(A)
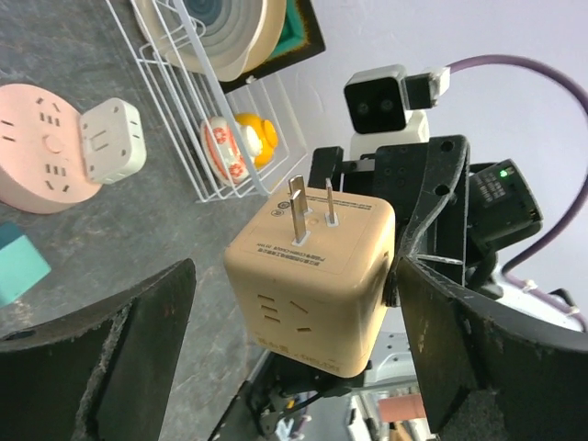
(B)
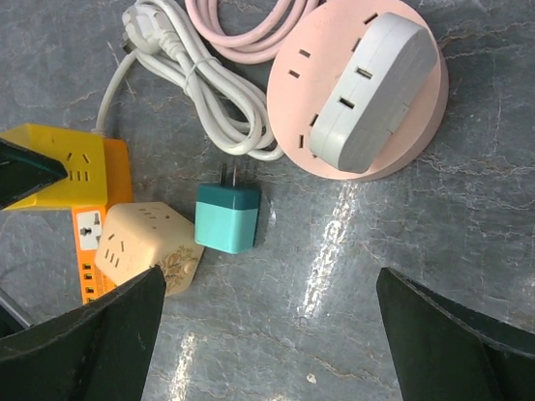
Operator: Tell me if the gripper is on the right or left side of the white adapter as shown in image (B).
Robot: Left.
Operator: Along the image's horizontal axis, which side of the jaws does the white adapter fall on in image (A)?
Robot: Left.
